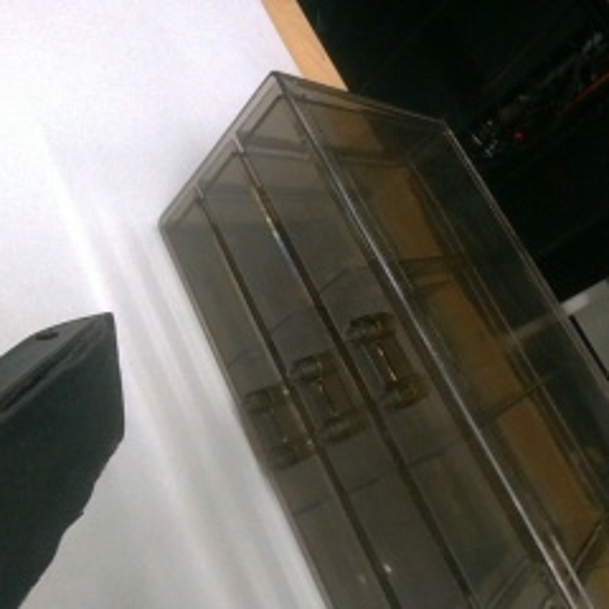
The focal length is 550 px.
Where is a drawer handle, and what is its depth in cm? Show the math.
Position in the image: (371, 328)
Opposite edges: (364, 314), (409, 405)
Size in the image = √((409 − 364)² + (405 − 314)²) = 102 px
Real size ≈ 3.6 cm
Depth = focal length × real size ÷ size in the image = 550 × 3.6 ÷ 102 = 19.4 cm
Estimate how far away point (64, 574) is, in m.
0.176
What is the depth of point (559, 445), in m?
0.287
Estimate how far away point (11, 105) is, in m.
0.254
